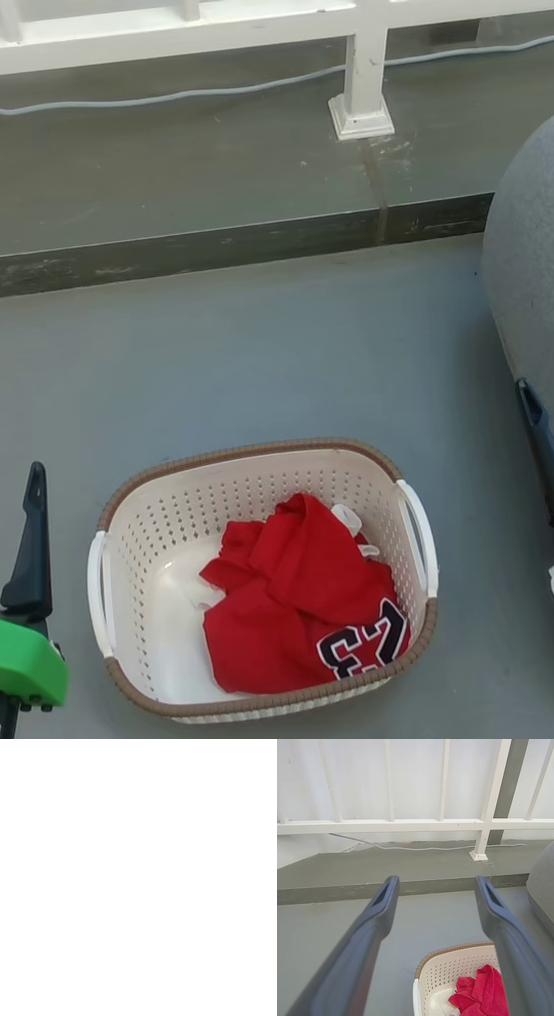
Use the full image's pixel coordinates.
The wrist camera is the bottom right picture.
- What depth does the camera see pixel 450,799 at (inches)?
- 35.9 inches
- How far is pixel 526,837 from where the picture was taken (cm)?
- 101.7 centimetres
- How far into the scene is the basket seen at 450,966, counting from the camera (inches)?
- 18.1 inches
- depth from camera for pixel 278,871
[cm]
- 76.1 centimetres
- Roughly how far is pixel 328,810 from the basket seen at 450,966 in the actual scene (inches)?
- 30.3 inches
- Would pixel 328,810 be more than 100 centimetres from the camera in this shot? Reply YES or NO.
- NO
